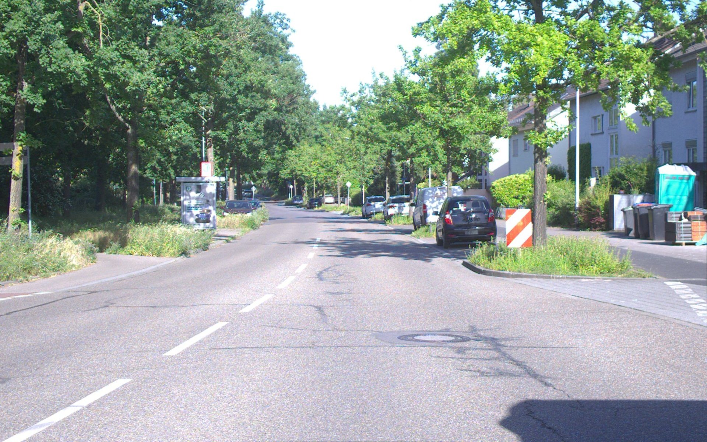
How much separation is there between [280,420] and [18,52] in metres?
18.4

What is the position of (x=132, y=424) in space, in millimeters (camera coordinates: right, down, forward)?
(-1475, 1393, 8525)

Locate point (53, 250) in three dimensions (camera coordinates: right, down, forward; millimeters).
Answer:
(-6246, 707, 26472)

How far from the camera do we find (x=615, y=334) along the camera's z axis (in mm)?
14143

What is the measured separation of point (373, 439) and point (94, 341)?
20.4 ft

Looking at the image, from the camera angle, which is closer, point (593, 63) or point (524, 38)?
point (524, 38)

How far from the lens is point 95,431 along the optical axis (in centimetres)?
829

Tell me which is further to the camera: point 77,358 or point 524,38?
point 524,38

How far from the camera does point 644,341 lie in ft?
43.9

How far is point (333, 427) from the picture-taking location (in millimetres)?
8391

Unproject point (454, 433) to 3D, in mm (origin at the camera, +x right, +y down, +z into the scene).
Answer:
(674, 1406, 8234)

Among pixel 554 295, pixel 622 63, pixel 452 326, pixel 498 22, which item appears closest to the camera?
pixel 452 326

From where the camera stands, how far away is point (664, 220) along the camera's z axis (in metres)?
36.9

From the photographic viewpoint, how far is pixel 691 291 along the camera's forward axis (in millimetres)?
18716

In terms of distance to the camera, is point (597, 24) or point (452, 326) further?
point (597, 24)

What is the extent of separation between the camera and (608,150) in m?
69.5

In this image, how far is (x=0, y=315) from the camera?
17.0m

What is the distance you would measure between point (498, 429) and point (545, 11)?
1925 cm

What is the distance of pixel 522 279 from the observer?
2341cm

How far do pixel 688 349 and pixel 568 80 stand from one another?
13.4 m

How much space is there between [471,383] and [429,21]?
19.0m

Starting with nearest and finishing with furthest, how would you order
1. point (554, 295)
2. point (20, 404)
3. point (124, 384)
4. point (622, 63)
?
point (20, 404) → point (124, 384) → point (554, 295) → point (622, 63)

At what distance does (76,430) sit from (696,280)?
14.6 m
